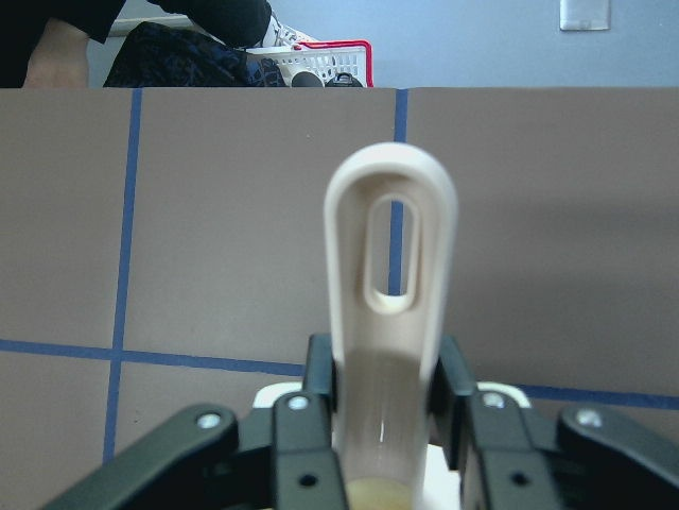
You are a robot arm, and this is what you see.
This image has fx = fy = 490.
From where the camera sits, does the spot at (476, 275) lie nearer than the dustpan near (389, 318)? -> No
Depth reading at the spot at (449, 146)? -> 385 millimeters
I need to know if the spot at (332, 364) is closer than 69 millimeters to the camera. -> No
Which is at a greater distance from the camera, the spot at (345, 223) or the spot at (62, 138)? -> The spot at (62, 138)
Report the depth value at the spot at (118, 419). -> 404 millimeters
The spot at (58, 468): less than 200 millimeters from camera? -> No
